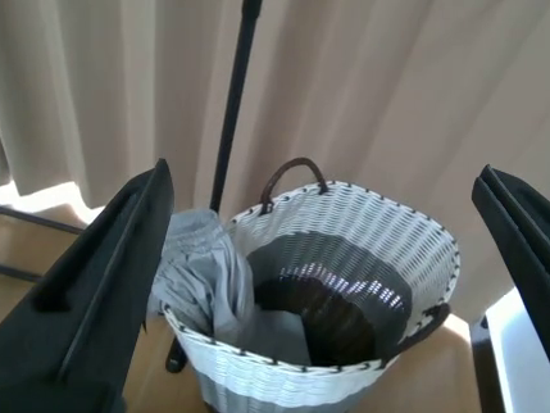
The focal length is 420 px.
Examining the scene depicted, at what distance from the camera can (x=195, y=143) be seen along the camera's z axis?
1.038 m

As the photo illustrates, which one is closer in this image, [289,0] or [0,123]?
[289,0]

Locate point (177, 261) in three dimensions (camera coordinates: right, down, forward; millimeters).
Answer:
(-132, 74, 580)

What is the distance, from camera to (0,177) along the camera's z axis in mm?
1130

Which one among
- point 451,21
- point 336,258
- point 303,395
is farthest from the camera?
point 336,258

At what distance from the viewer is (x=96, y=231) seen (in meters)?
0.150

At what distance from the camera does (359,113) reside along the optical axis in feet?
2.946

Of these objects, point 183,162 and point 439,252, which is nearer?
point 439,252

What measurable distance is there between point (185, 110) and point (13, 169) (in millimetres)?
508

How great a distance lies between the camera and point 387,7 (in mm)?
735

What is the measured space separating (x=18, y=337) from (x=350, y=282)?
0.896 metres

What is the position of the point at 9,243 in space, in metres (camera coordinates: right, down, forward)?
(-0.641, 0.088, 1.036)

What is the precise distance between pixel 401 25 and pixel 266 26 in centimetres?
25.6

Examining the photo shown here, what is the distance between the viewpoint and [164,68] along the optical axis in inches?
35.42

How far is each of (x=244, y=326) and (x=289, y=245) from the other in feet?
0.876

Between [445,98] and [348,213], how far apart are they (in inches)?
12.42

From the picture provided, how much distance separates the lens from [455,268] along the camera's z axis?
718 mm

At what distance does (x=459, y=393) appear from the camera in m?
1.036

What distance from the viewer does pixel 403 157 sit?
964 mm

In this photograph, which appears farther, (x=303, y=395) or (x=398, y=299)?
(x=398, y=299)

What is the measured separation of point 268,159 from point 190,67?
27.9 cm

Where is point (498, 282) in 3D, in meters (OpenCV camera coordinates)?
(0.594, 0.203, 1.077)

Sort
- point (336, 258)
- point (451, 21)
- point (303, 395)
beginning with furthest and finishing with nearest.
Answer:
point (336, 258) > point (451, 21) > point (303, 395)
